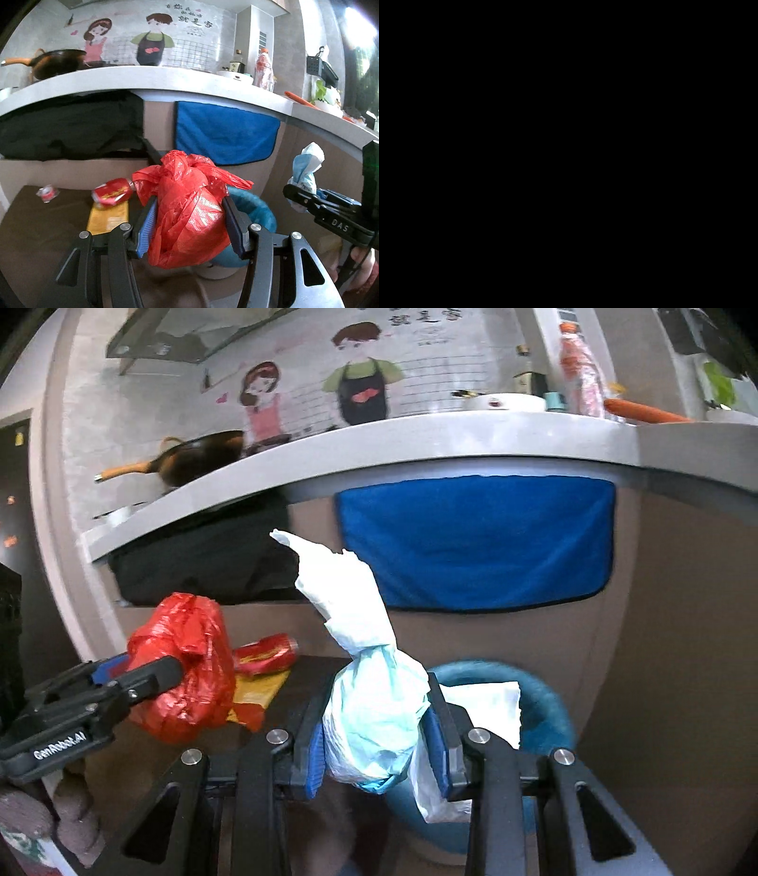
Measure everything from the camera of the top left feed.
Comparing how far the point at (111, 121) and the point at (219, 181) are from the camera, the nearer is the point at (219, 181).
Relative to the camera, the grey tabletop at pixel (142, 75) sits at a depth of 263 mm.
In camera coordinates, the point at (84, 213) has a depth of 283 mm.
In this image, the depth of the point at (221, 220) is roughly 99 mm.
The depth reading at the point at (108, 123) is 302 mm.
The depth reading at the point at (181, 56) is 724 mm.
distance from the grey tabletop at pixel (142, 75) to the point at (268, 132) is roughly 403 mm
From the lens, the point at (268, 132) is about 425 mm away.
